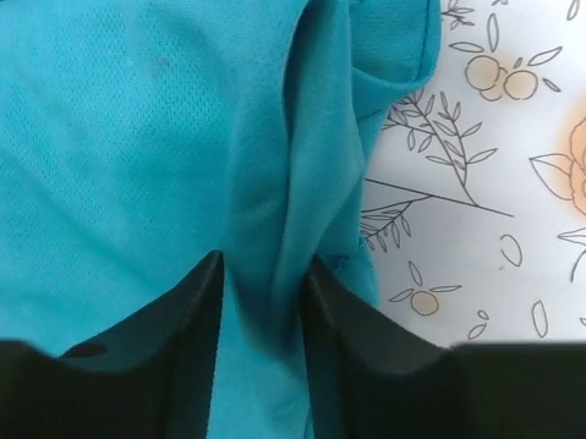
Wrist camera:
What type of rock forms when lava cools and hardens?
Igneous rock
Tell me the distance between the camera and the spot at pixel (231,218). Give it in inches. Number only.
5.2
How far away from the viewer does the spot at pixel (211,94) sit in inches? Number only.
5.0
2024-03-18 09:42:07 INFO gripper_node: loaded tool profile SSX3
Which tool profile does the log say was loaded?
The log says tool profile SSX3 was loaded.
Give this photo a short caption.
Gripper reaching for bunched teal fabric
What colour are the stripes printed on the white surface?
No stripes; it has a leafy plant print
3in — is the shirt at pixel (119,121) closer than that to the camera?
no
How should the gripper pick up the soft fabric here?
Pinch a raised fold and lift gently
